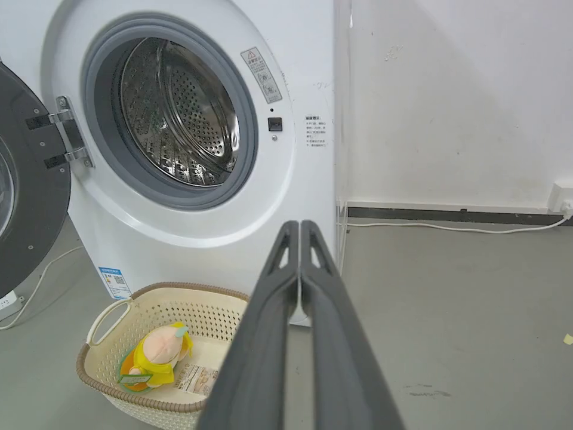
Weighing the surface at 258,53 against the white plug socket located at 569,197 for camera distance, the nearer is the surface at 258,53.
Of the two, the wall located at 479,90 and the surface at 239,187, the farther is the wall located at 479,90.
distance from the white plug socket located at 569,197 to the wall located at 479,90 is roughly 44.3 cm
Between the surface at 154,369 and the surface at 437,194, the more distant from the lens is the surface at 437,194.
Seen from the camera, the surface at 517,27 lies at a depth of 71.4 cm.
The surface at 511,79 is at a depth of 77.4 cm.
